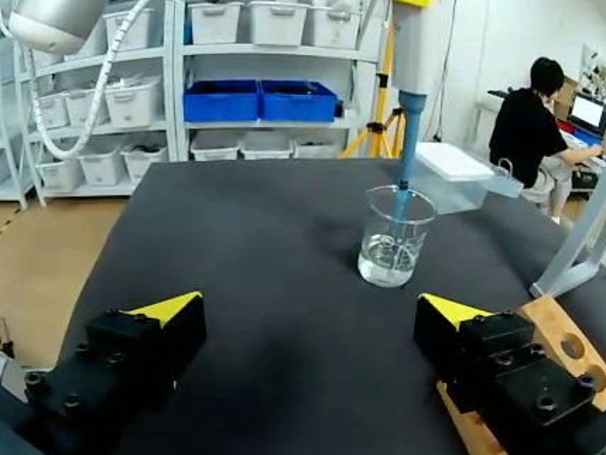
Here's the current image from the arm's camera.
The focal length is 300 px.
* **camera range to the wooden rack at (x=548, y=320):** 5.2 inches
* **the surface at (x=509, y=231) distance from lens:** 14.5 inches
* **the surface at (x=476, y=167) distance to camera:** 15.5 inches
